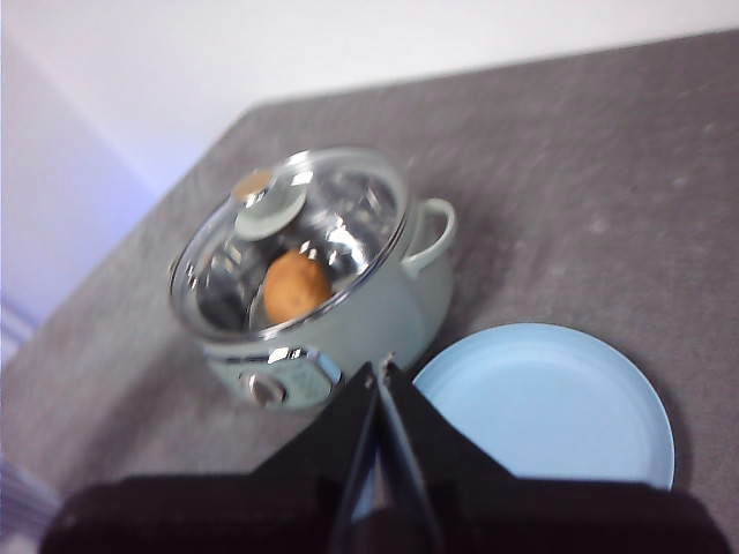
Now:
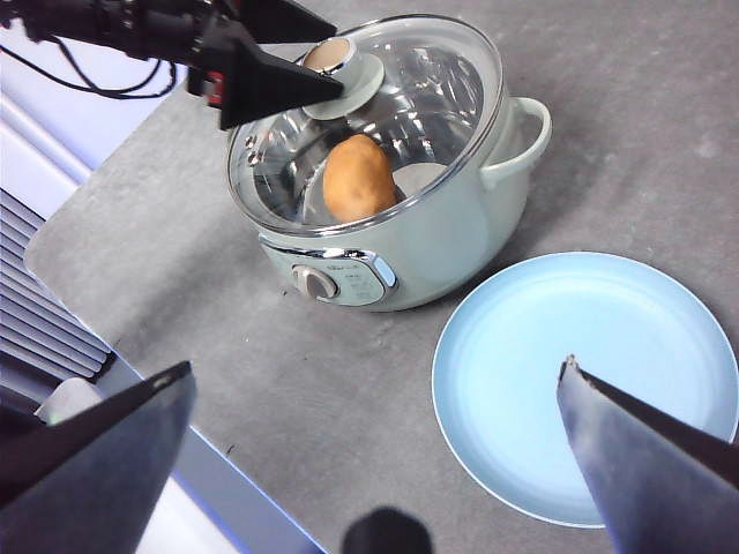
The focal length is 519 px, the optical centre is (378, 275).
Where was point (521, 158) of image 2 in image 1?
[434, 248]
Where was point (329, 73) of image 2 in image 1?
[256, 198]
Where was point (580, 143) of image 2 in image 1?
[492, 237]
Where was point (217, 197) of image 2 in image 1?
[164, 331]
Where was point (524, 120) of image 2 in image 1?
[434, 218]
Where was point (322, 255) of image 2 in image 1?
[267, 360]
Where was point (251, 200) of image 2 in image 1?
[195, 322]
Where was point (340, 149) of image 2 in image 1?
[276, 265]
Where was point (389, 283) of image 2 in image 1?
[335, 378]
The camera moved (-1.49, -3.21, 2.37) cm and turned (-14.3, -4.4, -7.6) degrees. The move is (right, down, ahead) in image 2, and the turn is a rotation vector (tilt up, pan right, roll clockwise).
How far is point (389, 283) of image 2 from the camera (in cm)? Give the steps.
Match in image 1: (335, 378)
Lens distortion: small
Corrected for the turn = (335, 378) rotated by (14.3, 4.4, 7.6) degrees = (371, 243)
Parallax in y = 243 - 283 = -40 px
Pixels from centre = 243 - 275 = -32 px
Depth = (focal length × move down - pixels from centre × move ahead) / parallax = (519 × (-3.21) - (-32) × 2.37) / (-40) = (-1665.99 - (-75.84)) / (-40) = -1590.15 / (-40) = 39.8 cm
